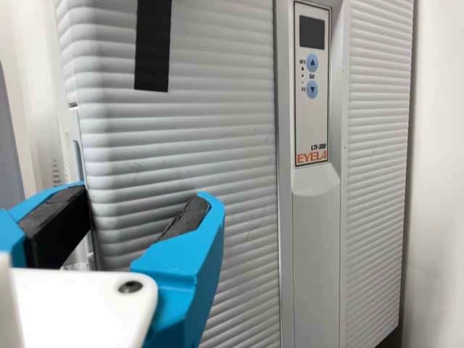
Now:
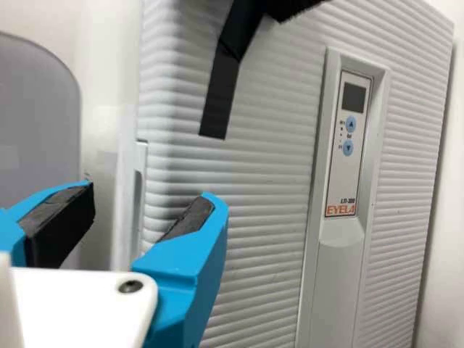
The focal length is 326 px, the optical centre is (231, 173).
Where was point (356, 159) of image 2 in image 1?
[322, 101]
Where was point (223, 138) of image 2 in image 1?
[166, 90]
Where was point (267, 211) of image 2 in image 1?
[230, 167]
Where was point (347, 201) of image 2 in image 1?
[318, 147]
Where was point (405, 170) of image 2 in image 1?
[377, 107]
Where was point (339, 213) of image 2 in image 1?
[311, 161]
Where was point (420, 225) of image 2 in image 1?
[398, 163]
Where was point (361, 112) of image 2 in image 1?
[322, 48]
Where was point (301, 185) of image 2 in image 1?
[264, 135]
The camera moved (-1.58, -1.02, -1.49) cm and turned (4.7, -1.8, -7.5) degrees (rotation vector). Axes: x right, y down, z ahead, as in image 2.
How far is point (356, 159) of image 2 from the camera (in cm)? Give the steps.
In image 1: (322, 101)
Lens distortion: small
Corrected for the turn = (322, 101) rotated by (-4.7, 1.8, 7.5) degrees = (339, 141)
Disparity in y = 141 − 159 = -18 px
Pixels from centre = 141 − 173 = -32 px
Depth = (focal length × move down − pixels from centre × move ahead) / disparity = (326 × (-1.02) − (-32) × (-1.49)) / (-18) = (-332.52 − 47.68) / (-18) = -380.2 / (-18) = 21.1 cm
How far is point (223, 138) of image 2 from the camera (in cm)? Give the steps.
In image 1: (166, 90)
Lens distortion: small
Corrected for the turn = (166, 90) rotated by (-4.7, 1.8, 7.5) degrees = (187, 111)
Disparity in x = 187 − 223 = -36 px
Pixels from centre = 187 − 231 = -44 px
Depth = (focal length × move right − pixels from centre × move ahead) / disparity = (326 × (-1.58) − (-44) × (-1.49)) / (-36) = (-515.08 − 65.56) / (-36) = -580.64 / (-36) = 16.1 cm
